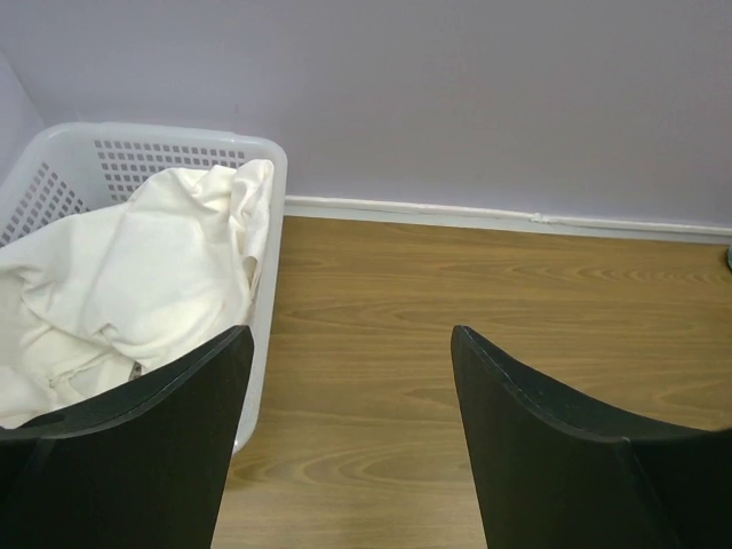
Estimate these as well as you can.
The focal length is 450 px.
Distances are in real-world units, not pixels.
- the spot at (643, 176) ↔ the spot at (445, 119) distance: 29.6 centimetres
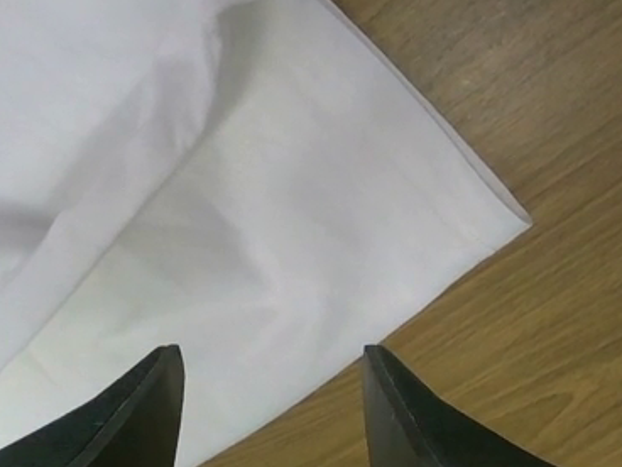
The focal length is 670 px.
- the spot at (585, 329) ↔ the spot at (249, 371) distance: 12.7 centimetres
